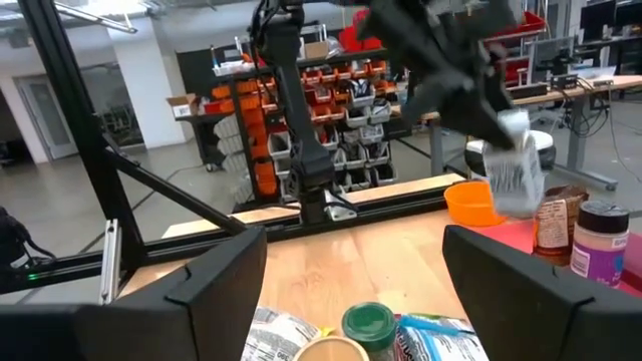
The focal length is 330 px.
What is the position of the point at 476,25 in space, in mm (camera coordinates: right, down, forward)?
(146, -148, 302)

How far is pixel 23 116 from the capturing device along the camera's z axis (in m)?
4.894

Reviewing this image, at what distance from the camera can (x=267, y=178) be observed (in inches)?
110.54

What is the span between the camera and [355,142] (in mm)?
2372

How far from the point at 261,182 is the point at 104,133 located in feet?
7.482

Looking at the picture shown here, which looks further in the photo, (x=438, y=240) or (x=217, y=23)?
(x=217, y=23)

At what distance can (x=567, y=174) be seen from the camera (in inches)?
104.79

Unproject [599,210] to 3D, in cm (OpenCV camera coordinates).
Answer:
(31.3, 3.1, 36.0)

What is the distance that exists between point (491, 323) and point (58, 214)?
15.231 feet

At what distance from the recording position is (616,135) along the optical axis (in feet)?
11.091

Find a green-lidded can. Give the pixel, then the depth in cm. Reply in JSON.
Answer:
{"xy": [368, 323], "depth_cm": 26.5}

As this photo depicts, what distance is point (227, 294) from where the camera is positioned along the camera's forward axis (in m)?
0.074

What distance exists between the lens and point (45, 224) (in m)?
3.370

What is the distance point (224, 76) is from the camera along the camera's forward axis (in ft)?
8.471

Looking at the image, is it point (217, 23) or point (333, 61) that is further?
point (217, 23)

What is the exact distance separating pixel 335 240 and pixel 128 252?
40.0 centimetres

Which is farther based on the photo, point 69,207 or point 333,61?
point 69,207

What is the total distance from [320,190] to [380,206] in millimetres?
144
